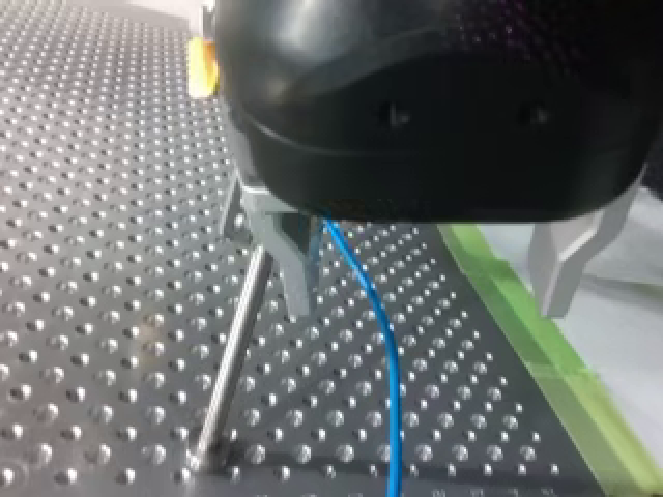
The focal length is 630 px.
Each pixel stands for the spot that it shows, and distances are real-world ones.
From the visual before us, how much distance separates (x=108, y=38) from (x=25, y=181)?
301mm

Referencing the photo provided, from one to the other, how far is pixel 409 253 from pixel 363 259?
44mm

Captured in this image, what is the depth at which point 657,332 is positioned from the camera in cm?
47.3

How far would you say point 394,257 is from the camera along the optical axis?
1.438 feet

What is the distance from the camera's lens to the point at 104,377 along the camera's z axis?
27.8 centimetres

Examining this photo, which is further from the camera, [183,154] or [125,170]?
[183,154]

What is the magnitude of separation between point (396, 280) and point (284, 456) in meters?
0.174

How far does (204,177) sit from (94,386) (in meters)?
0.214

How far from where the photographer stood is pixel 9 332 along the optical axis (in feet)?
0.927

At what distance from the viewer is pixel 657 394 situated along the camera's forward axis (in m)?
0.396

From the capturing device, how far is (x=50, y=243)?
342mm

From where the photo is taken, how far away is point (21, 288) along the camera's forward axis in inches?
12.13

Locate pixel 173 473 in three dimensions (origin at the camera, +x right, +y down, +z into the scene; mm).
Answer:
(-61, 87, 246)

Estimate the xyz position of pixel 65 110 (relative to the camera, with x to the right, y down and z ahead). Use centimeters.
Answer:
(-19.1, -9.9, 47.5)

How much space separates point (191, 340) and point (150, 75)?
1.151 feet

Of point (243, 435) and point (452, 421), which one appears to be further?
point (452, 421)

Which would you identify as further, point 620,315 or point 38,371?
point 620,315

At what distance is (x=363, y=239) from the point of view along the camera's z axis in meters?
0.448

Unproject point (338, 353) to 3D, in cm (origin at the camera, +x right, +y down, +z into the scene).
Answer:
(0.4, 5.6, 33.3)

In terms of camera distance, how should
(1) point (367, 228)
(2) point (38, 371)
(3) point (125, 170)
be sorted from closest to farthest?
(2) point (38, 371) < (3) point (125, 170) < (1) point (367, 228)

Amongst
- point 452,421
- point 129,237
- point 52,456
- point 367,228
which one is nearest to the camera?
point 52,456

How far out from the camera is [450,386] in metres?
0.337

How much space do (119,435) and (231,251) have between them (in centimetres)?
15.2
